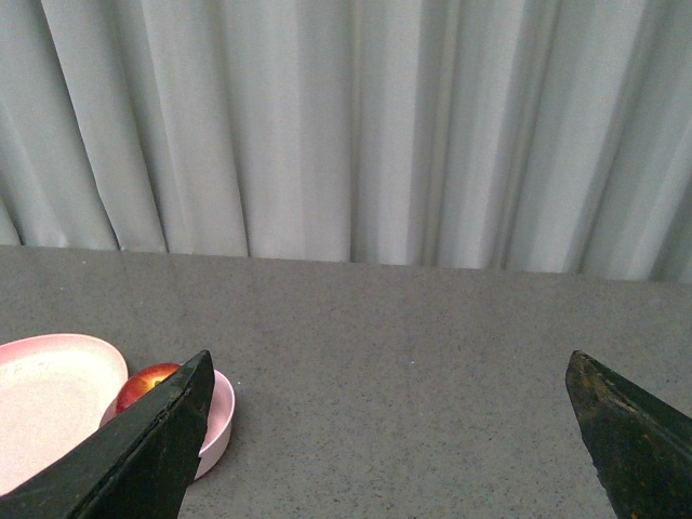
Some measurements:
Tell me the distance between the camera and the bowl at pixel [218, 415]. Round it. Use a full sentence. The distance from the camera to the bowl at pixel [218, 415] is 0.42 metres.
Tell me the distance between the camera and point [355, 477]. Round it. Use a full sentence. The distance from the camera to point [355, 477] is 0.39 metres.
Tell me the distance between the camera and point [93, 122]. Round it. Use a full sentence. The distance from the camera to point [93, 122] is 0.61 metres.
